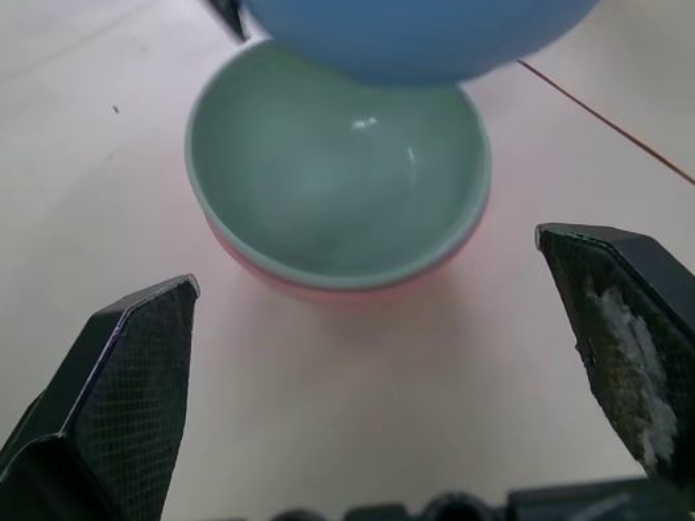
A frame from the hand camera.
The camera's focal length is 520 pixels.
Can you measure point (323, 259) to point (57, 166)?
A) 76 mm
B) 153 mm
B) 153 mm
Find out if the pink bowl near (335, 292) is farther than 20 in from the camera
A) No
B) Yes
A) No
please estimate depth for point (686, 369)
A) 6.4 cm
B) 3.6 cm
A) 6.4 cm
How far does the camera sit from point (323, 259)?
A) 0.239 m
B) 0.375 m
A) 0.239 m
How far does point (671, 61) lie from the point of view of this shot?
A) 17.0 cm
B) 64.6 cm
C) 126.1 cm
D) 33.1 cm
D) 33.1 cm
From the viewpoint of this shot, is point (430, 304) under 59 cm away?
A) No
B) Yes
B) Yes
